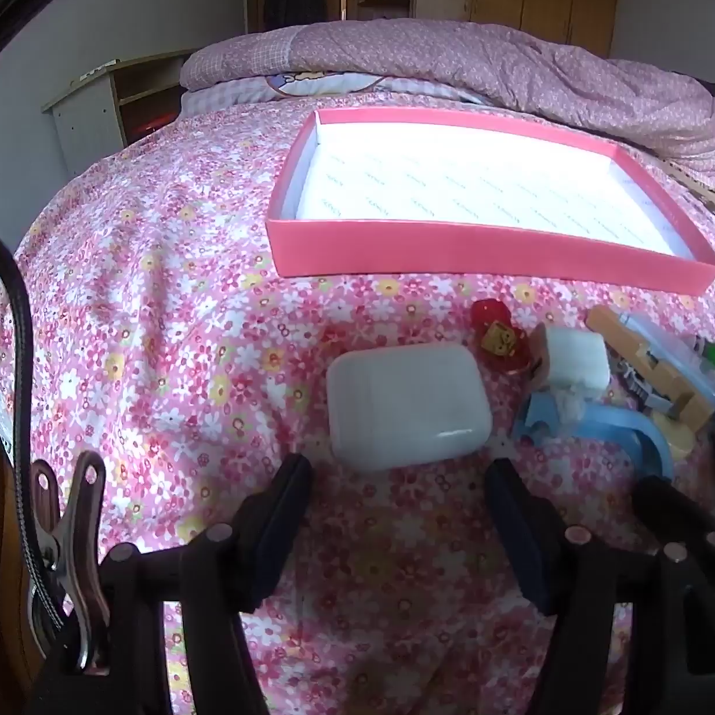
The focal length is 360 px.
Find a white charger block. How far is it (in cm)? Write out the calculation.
Position in the image: (405, 404)
Edges: (328, 416), (486, 395)
Apparent size = sqrt((486 - 328)^2 + (416 - 395)^2) = 159 px
Physical size ≈ 5.3 cm
Distance = focal length * physical size / apparent size = 360 * 5.3 / 159 = 12.0 cm
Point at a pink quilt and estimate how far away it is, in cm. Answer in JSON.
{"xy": [180, 359], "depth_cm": 13.8}
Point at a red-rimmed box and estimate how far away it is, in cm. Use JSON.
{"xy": [305, 247], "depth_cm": 14.8}
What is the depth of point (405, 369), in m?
0.121
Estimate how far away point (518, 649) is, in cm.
8.5
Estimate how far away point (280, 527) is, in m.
0.085
